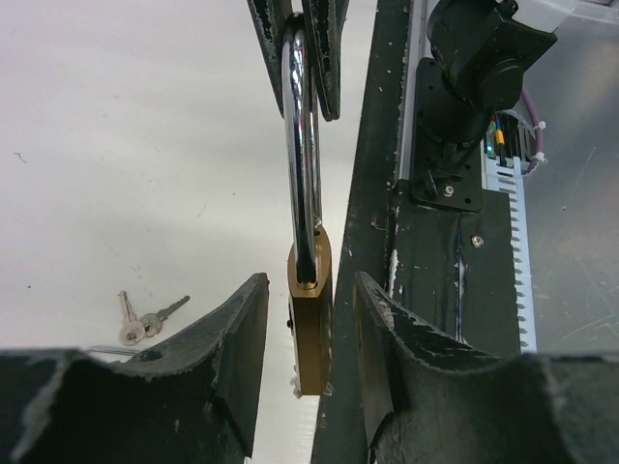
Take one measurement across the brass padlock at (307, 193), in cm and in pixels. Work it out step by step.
True size ≈ 12.0 cm
Endpoints: (303, 27), (313, 394)
Size in the image = √((313 - 303)² + (394 - 27)²) = 367 px
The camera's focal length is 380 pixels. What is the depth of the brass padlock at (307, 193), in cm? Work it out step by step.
Depth = focal length × true size / size in the image = 380 × 12.0 / 367 = 12.4 cm
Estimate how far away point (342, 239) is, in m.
0.341
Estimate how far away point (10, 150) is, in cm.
34.8
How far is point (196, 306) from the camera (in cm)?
30.2
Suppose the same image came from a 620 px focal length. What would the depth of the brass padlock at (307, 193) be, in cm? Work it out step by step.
Depth = focal length × true size / size in the image = 620 × 12.0 / 367 = 20.3 cm
